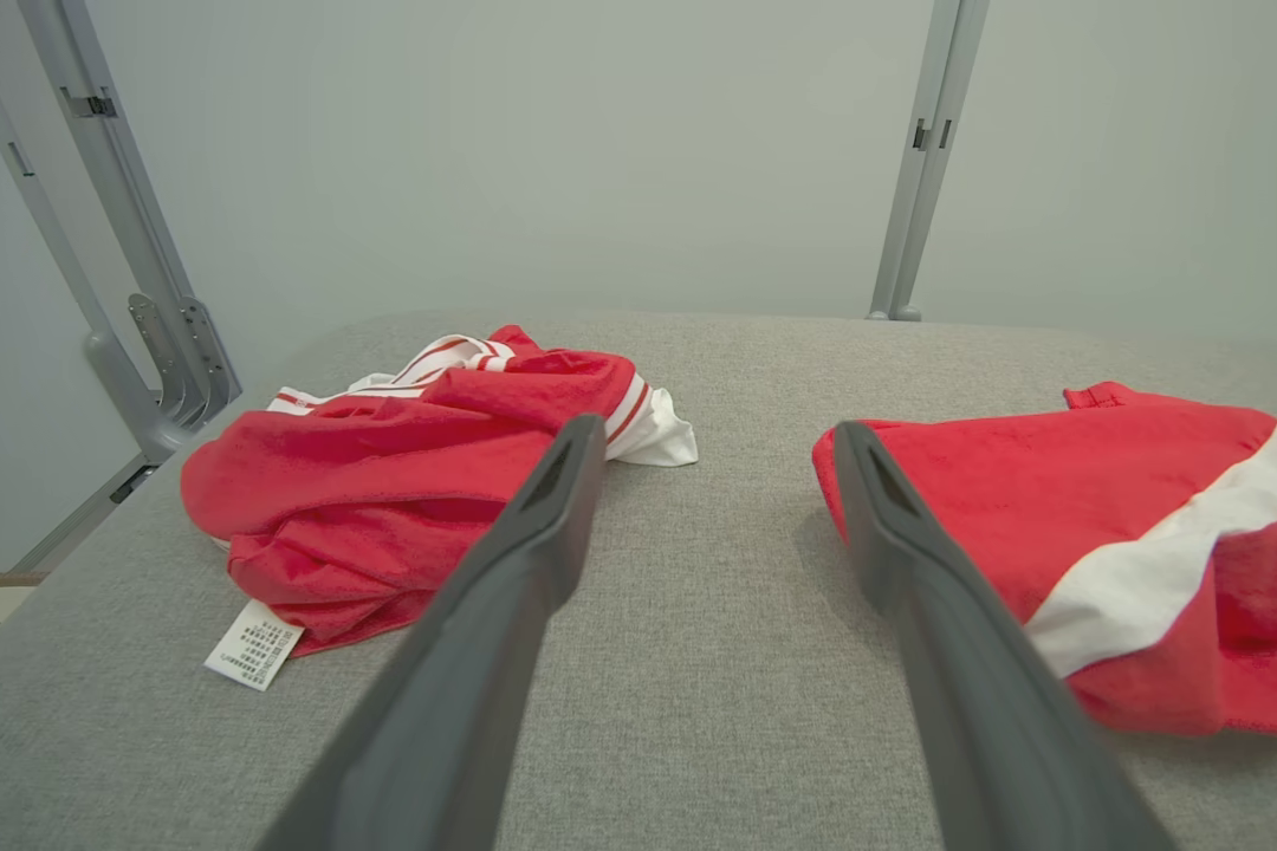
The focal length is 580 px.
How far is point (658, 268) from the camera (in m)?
0.75
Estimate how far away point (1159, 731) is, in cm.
18.8
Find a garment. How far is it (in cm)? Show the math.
Position in the image: (352, 486)
Endpoints: (230, 572), (611, 355)
Apparent size = √((611 − 230)² + (572 − 355)²) = 438 px
Real size ≈ 16.4 cm
Distance from the camera = focal length × real size ÷ apparent size = 580 × 16.4 ÷ 438 = 21.7 cm
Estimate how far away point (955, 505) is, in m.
0.23
